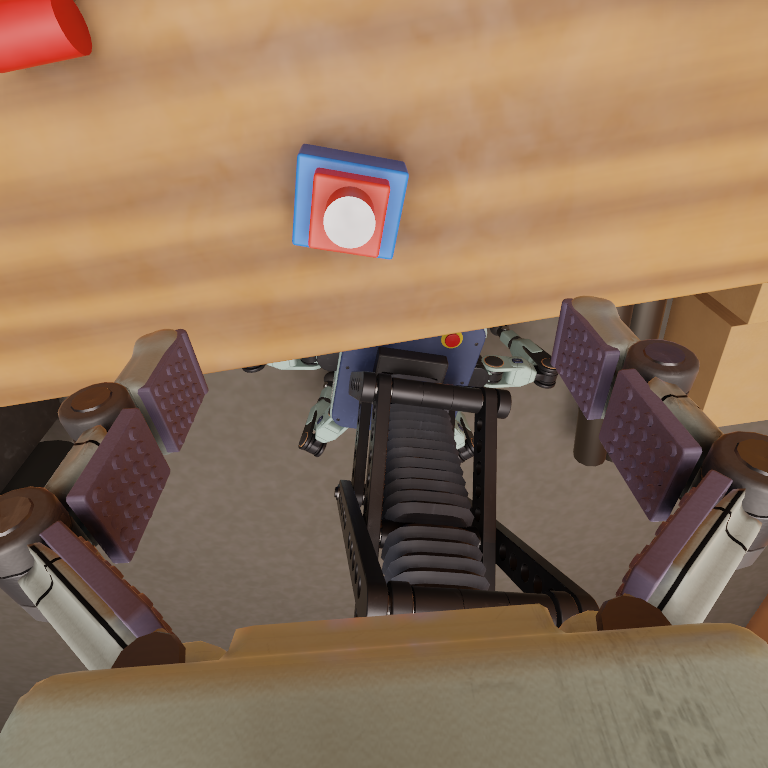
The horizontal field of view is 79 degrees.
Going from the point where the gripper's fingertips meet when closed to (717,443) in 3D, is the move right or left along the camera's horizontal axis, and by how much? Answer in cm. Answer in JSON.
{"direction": "right", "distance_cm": 6.3}

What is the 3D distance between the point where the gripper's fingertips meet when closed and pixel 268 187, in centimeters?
18.6

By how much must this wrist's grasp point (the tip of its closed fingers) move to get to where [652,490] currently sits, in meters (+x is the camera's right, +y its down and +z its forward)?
(0.057, 0.034, -0.044)

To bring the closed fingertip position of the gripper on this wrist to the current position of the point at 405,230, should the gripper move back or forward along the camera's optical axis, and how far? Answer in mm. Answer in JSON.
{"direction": "forward", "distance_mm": 158}

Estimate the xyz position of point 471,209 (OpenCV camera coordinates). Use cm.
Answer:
(5.5, -10.9, 29.1)

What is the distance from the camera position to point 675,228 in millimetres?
304

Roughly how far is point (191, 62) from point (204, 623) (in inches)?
103.16

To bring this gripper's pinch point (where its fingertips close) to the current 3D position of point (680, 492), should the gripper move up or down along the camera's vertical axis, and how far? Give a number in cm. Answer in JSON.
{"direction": "down", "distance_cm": 3.3}

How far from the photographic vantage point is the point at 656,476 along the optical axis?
93 millimetres

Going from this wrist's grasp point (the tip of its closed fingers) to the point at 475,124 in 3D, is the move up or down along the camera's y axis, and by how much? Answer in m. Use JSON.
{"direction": "up", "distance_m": 0.134}

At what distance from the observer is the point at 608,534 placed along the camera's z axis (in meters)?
2.014

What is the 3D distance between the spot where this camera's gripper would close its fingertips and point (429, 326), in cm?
20.7

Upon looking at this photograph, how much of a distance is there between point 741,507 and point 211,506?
1902mm

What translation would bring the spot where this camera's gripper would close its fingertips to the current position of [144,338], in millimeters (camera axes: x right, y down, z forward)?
(-63, -1, -12)

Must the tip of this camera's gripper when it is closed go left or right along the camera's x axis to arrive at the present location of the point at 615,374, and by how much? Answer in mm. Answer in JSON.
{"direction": "right", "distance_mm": 59}

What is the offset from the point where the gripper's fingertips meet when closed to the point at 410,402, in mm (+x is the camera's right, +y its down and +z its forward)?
(47, 43, 642)

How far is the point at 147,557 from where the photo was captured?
6.453 feet

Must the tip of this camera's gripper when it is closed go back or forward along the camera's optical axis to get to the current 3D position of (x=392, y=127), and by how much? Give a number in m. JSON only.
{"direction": "forward", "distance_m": 0.122}

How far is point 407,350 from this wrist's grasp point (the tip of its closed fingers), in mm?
894

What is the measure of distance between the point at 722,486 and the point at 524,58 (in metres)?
0.251
